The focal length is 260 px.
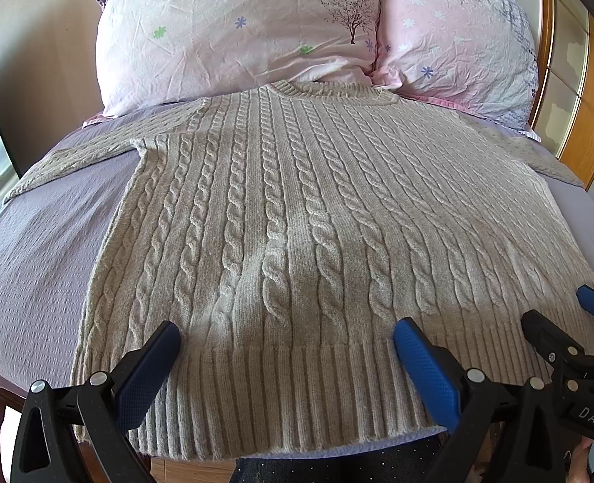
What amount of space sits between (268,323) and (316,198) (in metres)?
0.10

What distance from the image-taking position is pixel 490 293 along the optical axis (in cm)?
12.3

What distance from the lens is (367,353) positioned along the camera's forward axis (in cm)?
10.7

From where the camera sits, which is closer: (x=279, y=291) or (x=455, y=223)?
(x=279, y=291)

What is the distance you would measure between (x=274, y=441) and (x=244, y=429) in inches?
0.55

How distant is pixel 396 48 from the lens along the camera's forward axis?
0.34 m

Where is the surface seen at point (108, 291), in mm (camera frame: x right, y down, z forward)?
(-112, 29, 120)

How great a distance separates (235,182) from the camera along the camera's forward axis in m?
0.19

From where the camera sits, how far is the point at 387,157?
0.738 ft

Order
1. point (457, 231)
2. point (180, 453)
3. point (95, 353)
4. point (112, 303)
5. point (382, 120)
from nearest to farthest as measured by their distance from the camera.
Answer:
point (180, 453) → point (95, 353) → point (112, 303) → point (457, 231) → point (382, 120)

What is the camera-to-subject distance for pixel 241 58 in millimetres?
321

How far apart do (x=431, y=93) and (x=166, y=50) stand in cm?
47.8

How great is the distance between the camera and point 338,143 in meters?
0.24

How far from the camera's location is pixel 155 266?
13.6cm

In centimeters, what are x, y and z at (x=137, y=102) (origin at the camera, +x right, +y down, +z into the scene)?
(-27.8, -25.0, 34.0)

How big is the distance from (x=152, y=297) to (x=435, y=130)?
374 millimetres

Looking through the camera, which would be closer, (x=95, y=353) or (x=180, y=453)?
(x=180, y=453)

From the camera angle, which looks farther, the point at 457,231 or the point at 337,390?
the point at 457,231

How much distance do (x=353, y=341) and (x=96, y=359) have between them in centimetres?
13.4

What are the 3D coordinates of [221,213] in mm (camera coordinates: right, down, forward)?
(-50, -19, 166)

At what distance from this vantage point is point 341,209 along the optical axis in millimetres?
168

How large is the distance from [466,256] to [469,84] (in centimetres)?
44.2

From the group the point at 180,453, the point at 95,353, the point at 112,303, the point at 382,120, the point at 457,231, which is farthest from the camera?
the point at 382,120
